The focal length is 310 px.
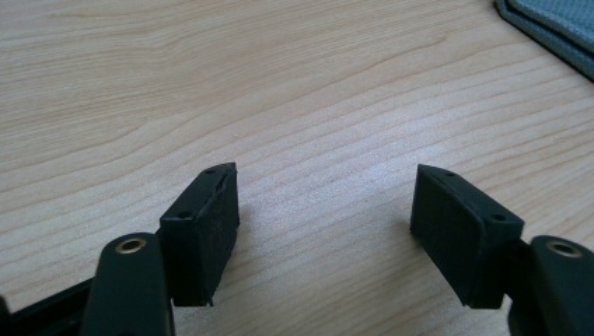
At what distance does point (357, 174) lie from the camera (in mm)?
118

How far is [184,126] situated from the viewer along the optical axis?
12.8 centimetres

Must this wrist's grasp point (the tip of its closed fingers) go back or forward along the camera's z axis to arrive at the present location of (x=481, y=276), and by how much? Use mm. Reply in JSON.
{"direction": "back", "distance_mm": 48}

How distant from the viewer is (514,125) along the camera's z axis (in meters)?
0.131

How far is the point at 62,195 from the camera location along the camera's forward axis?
11.1cm

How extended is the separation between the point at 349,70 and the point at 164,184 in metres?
0.097

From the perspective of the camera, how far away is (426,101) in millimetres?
137

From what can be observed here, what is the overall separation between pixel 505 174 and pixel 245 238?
0.102 metres

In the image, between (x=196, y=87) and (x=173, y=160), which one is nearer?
(x=173, y=160)

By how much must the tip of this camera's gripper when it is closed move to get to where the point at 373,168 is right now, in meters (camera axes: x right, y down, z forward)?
(0.020, -0.007, 0.005)

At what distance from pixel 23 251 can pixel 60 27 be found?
0.405ft

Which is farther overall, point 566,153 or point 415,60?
point 415,60

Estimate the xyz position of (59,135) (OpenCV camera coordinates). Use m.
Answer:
(-0.098, -0.014, 0.125)

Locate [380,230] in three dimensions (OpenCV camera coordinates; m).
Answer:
(0.029, 0.022, 0.106)

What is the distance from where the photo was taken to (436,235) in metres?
0.079

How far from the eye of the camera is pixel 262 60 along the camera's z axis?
5.89 inches

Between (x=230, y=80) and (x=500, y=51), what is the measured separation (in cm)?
13.9

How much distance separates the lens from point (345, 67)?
0.484ft

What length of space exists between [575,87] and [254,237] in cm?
16.3

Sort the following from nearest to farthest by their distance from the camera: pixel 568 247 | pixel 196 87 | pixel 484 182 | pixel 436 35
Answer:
pixel 568 247 < pixel 484 182 < pixel 196 87 < pixel 436 35

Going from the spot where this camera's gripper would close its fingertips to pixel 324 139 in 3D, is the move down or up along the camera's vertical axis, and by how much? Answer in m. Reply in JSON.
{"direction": "up", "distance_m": 0.019}

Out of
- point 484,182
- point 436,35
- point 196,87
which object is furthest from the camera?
point 436,35

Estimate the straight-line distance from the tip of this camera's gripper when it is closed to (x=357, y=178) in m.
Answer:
0.014

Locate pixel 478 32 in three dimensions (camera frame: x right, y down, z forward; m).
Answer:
(0.098, -0.073, 0.163)

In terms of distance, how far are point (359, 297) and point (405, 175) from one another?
49 mm

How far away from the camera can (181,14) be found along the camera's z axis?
16.8cm

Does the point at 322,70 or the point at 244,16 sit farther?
the point at 244,16
